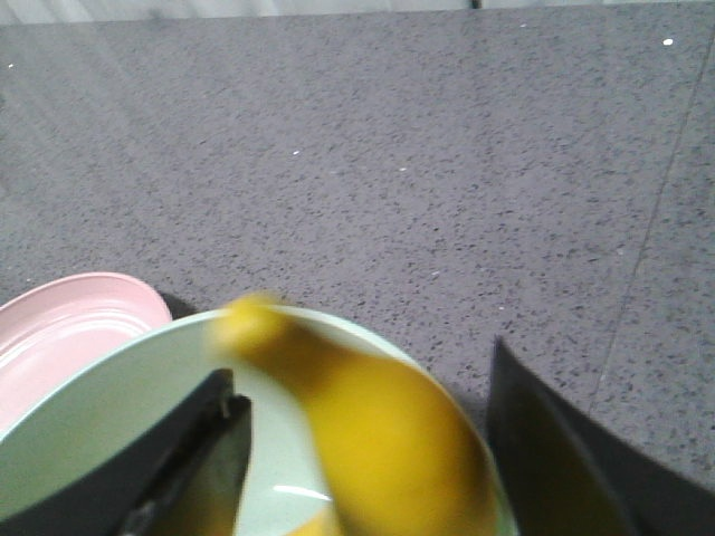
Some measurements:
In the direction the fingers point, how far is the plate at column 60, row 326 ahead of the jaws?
About 0.219 m, forward only.

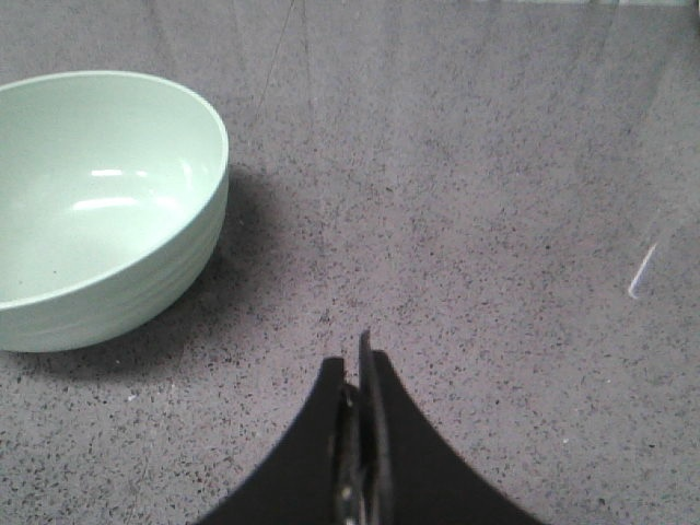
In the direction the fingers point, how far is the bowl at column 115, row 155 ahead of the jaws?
About 0.284 m, forward only.

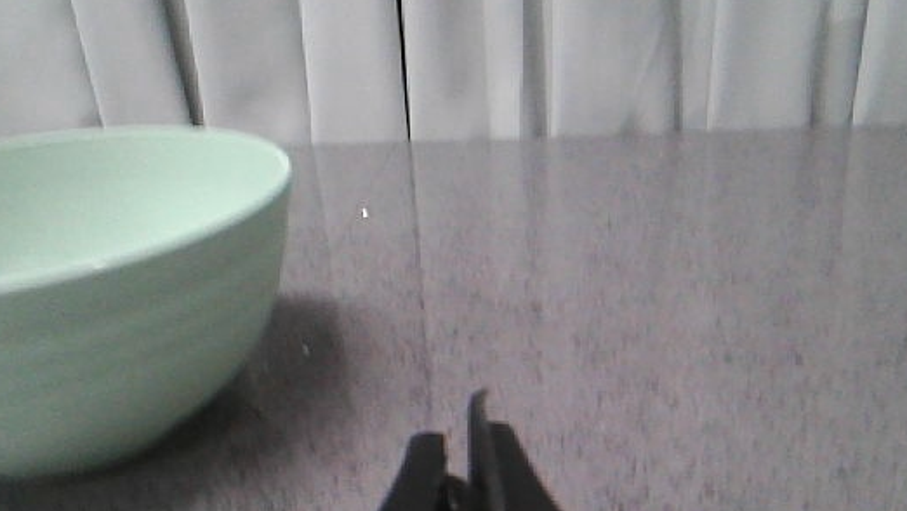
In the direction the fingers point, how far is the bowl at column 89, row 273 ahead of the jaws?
About 0.132 m, forward only.

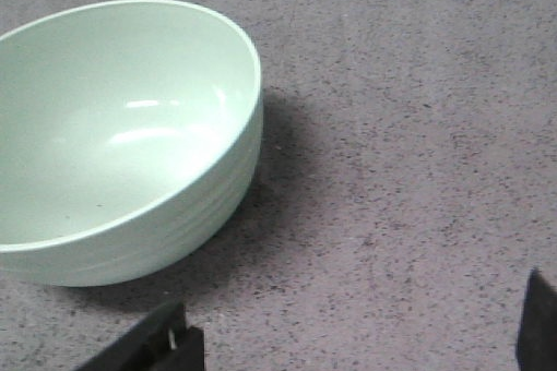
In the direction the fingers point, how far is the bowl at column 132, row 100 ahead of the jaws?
About 0.283 m, forward only.

